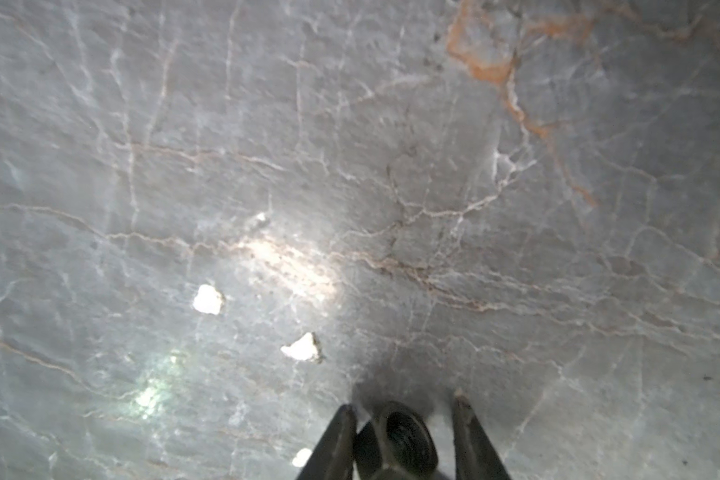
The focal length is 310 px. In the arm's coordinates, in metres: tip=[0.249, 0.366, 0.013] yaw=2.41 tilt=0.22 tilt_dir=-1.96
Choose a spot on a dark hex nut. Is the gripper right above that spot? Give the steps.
Dark hex nut: pixel (395, 450)
Spot straight below the gripper: (412, 428)
Gap right in the picture: about -0.005 m
Gap up in the picture: about 0.002 m
Picture right, in the arm's axes = (cos(yaw), sin(yaw)) = (cos(2.41), sin(2.41)) = (-0.744, 0.668)
Picture up, in the arm's axes = (-sin(yaw), cos(yaw)) = (-0.668, -0.744)
Move = gap right * picture right + gap up * picture up = -0.005 * (-0.744, 0.668) + 0.002 * (-0.668, -0.744) = (0.002, -0.005) m
New position = tip + move = (0.249, 0.366) + (0.002, -0.005) = (0.251, 0.361) m
Length of the move = sqrt(0.002^2 + (-0.005)^2) = 0.005 m
Lined up (within 0.02 m)? 0.005 < 0.02, so yes
